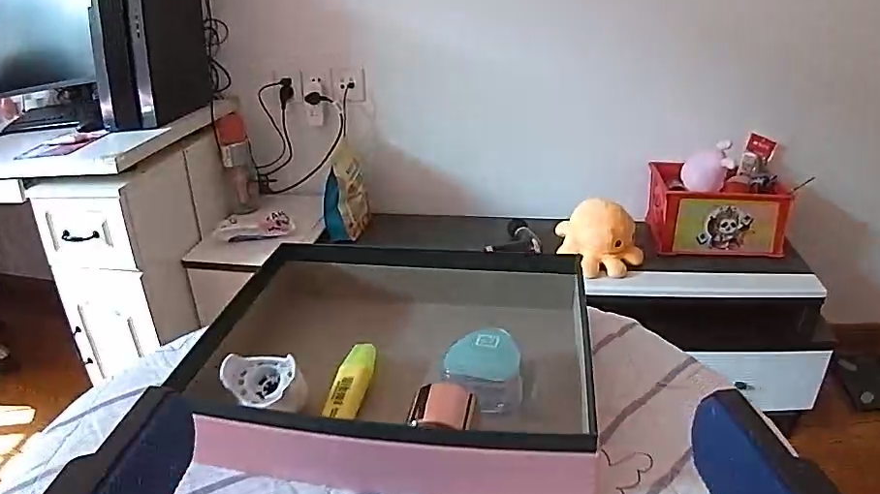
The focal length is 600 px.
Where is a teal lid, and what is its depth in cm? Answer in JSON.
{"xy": [485, 355], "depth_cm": 41.1}
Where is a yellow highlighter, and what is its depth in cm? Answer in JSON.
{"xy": [344, 394], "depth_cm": 40.3}
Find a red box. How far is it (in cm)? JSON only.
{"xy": [738, 224], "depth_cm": 124.8}
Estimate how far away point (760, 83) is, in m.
1.316
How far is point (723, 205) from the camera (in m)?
1.241
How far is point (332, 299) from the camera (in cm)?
55.7
